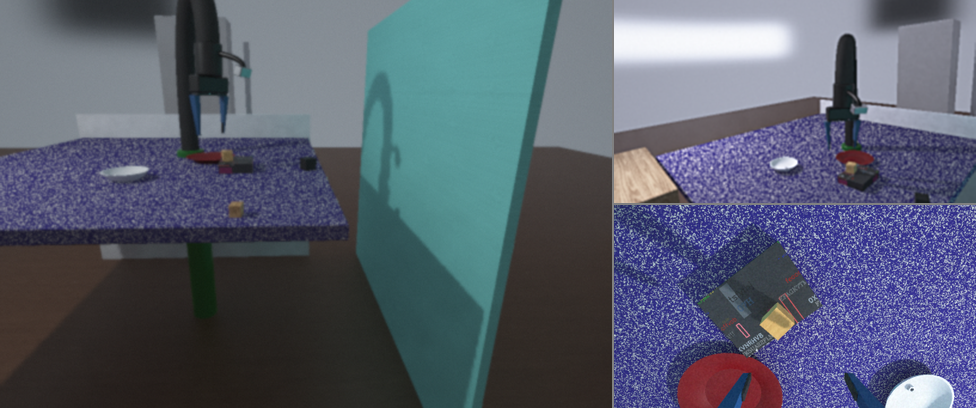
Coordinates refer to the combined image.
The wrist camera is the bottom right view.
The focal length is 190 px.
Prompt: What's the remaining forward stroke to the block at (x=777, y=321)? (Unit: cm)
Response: around 4.3 centimeters

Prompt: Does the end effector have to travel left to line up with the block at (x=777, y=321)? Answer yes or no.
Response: yes

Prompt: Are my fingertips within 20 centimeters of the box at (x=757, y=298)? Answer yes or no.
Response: yes

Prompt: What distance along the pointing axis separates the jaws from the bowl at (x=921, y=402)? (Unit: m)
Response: around 0.103 meters

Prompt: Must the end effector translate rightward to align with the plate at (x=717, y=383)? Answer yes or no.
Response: no

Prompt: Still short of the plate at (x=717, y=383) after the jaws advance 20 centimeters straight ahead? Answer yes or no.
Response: no

